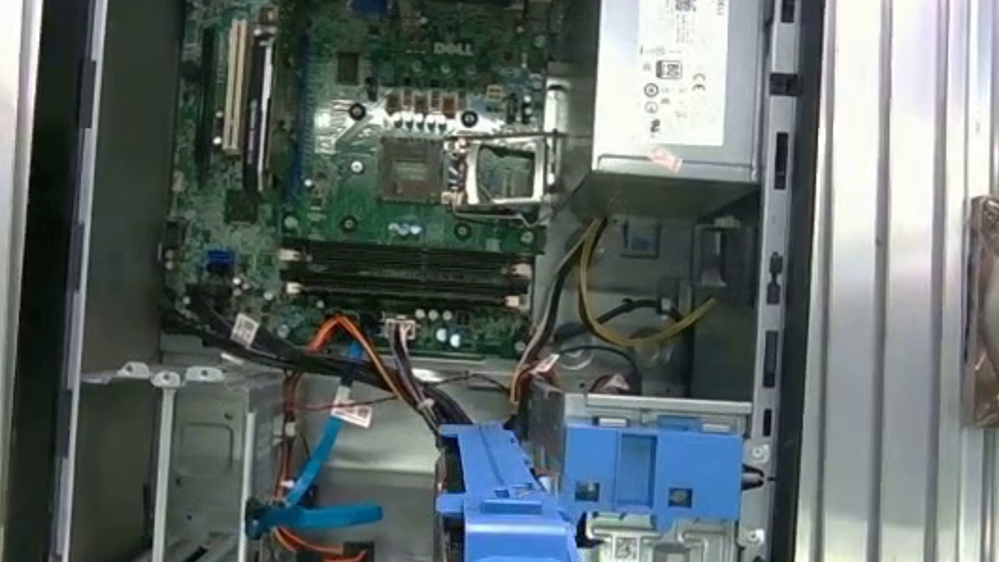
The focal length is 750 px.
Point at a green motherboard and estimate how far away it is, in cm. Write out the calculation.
Pixel: (366, 148)
Edges: (176, 149), (546, 183)
Span in the image = √((546 − 176)² + (183 − 149)²) = 372 px
Physical span ≈ 24.4 cm
Depth = focal length × physical span ÷ span in the image = 750 × 24.4 ÷ 372 = 49.2 cm
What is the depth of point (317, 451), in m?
0.44
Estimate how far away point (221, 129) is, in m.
0.49
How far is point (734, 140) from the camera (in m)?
0.35
